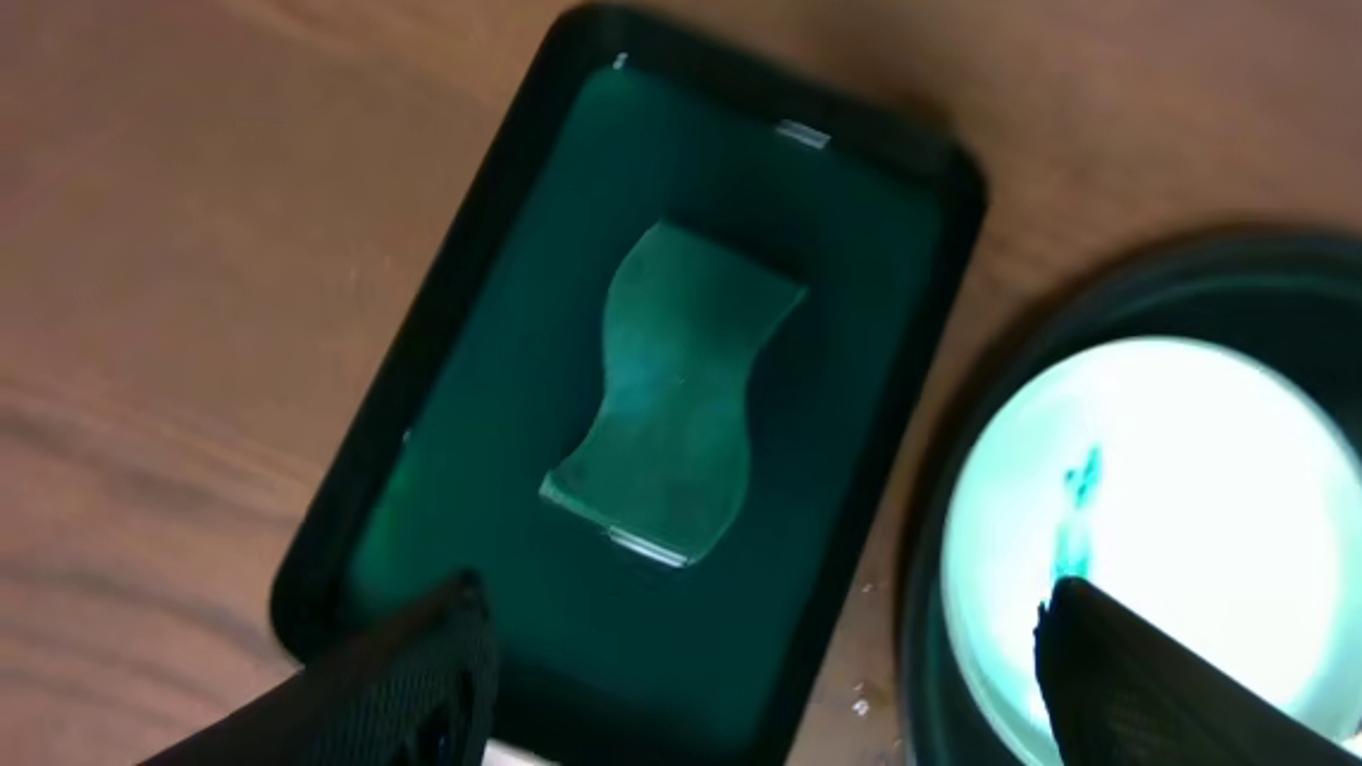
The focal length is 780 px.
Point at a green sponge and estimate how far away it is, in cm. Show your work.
Pixel: (676, 390)
Edge pixels: (623, 548), (725, 249)
Size in pixels = √((725 - 623)² + (548 - 249)²) = 316 px
True size ≈ 12.2 cm
Depth = focal length × true size / size in pixels = 780 × 12.2 / 316 = 30.1 cm
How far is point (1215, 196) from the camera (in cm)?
36.6
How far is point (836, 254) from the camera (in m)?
0.343
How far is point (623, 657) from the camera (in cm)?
30.6
